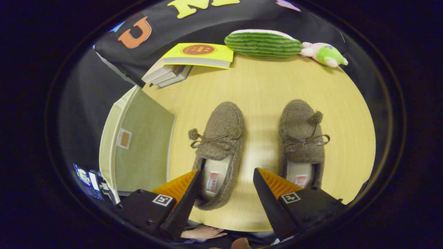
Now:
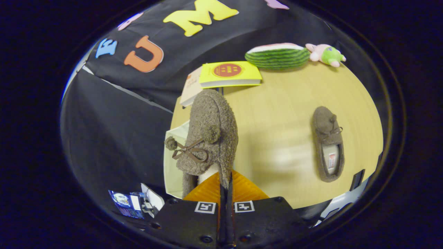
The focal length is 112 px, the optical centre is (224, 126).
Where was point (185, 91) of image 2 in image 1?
[152, 67]
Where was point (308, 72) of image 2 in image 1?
[294, 66]
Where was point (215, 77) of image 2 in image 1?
[180, 54]
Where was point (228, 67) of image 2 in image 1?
[201, 47]
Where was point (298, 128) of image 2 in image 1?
[255, 123]
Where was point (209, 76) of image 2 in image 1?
[175, 53]
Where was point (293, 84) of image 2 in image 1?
[269, 73]
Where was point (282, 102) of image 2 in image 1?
[246, 89]
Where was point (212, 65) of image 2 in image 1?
[186, 44]
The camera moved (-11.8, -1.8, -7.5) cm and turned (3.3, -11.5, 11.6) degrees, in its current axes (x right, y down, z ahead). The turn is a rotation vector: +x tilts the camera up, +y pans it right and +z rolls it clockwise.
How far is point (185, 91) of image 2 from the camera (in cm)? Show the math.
Same point in image 1: (152, 67)
Lens distortion: too large to triangulate
Depth ≈ 54.3 cm
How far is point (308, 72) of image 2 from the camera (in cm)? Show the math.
Same point in image 1: (294, 66)
Lens distortion: too large to triangulate
Depth ≈ 32.4 cm
